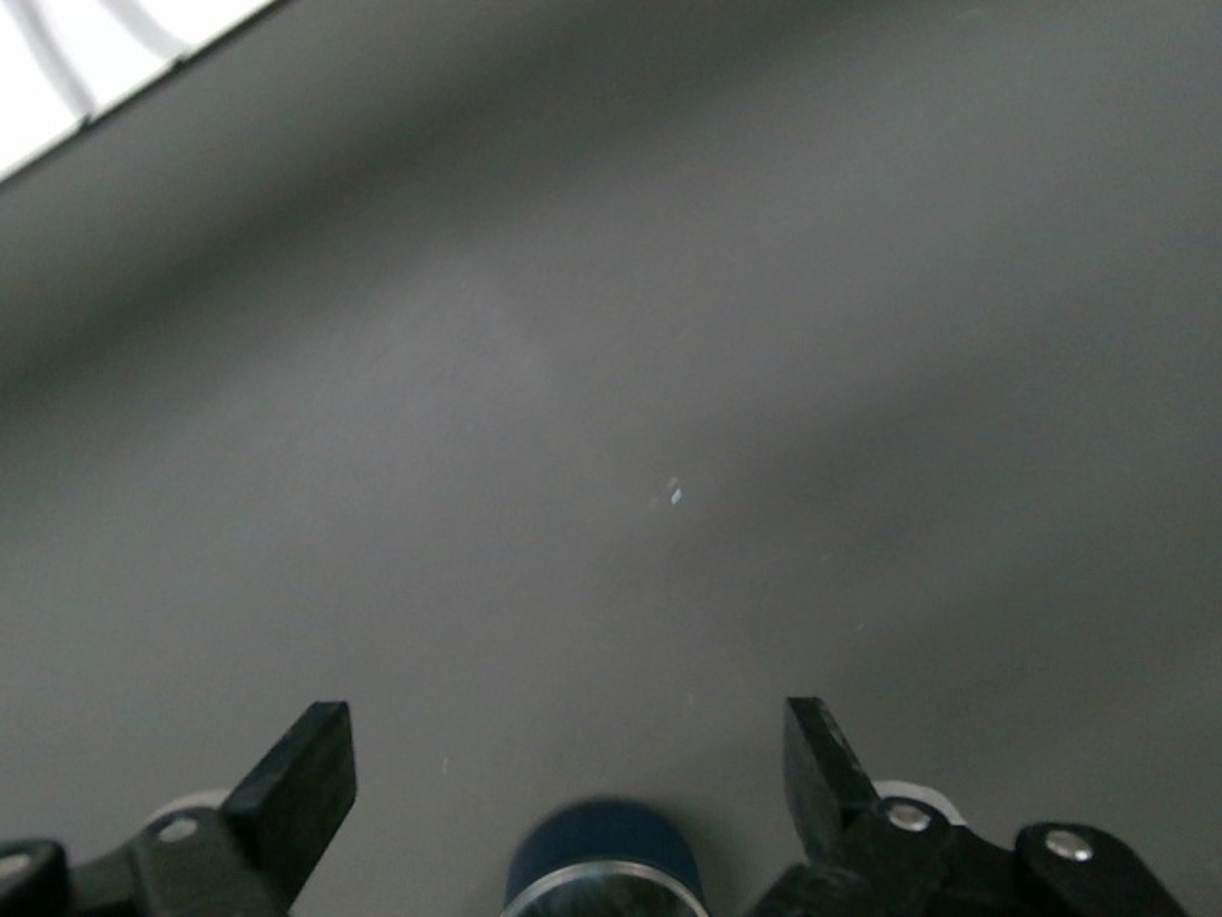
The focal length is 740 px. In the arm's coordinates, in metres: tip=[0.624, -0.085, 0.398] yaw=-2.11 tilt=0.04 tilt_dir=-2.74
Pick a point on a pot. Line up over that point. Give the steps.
Pot: at (602, 866)
Spot straight below the gripper: (586, 489)
Gap right in the image ≈ 0.006 m
Gap up in the image ≈ -0.263 m
Image right, in the arm's axes = (cos(yaw), sin(yaw)) = (cos(-2.11), sin(-2.11)) = (-0.513, -0.858)
Image up, in the arm's axes = (-sin(yaw), cos(yaw)) = (0.858, -0.513)
Move = gap right · image right + gap up · image up = 0.006 · (-0.513, -0.858) + (-0.263) · (0.858, -0.513) = (-0.229, 0.130) m
Target = tip + move = (0.624, -0.085) + (-0.229, 0.130) = (0.395, 0.045) m
Length of the move = √((-0.229)² + 0.130²) = 0.263 m
Lined up to begin with (within 0.02 m)? 0.263 ≥ 0.02, so no
